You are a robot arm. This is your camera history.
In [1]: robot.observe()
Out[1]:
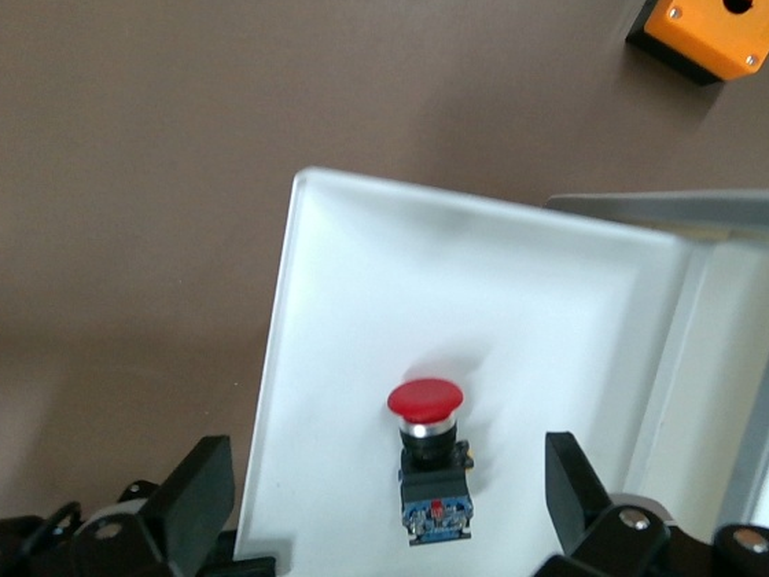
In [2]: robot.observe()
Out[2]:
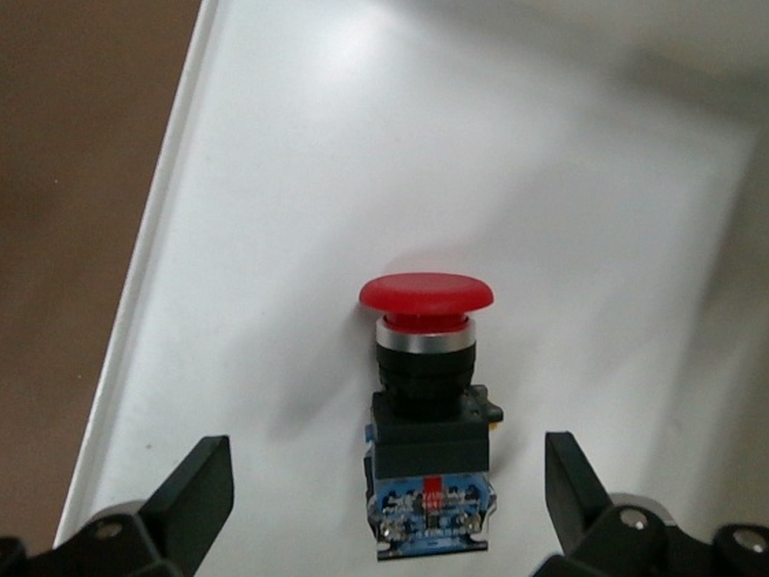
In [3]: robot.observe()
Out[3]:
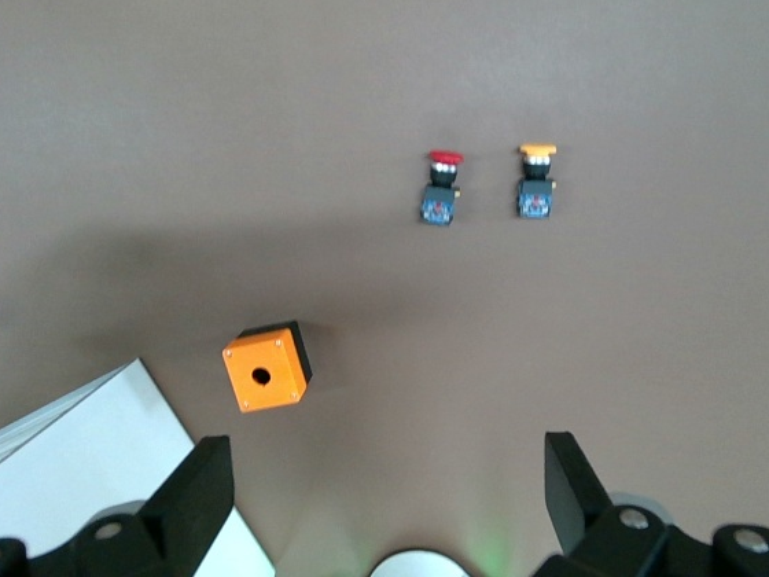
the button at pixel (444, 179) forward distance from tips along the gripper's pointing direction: 43 cm.
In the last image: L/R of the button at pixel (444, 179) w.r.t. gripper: Right.
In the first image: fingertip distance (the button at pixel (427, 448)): 10 cm.
